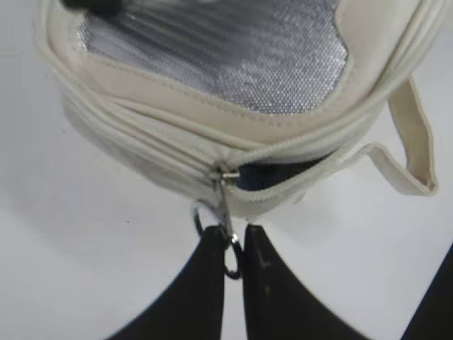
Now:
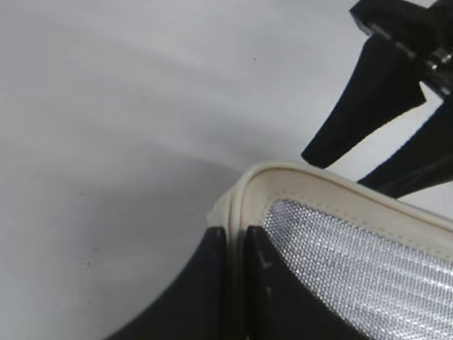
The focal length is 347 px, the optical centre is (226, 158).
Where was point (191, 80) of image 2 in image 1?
out of view
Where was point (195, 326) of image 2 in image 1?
on the gripper
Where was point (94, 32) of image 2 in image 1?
out of view
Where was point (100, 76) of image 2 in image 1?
out of view
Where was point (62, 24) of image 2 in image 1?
out of view
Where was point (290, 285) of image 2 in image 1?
on the gripper
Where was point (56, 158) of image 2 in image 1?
out of view
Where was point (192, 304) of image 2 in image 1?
on the gripper
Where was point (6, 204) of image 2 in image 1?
out of view
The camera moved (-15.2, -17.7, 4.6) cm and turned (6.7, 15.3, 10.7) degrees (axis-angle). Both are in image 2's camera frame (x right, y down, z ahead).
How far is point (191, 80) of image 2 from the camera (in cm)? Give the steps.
Match in image 1: out of view, so can't triangulate
Depth by eye: about 32.2 cm
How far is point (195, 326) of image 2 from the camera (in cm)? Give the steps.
Match in image 1: it moves with the camera, so can't triangulate
Depth by eye: about 6.5 cm
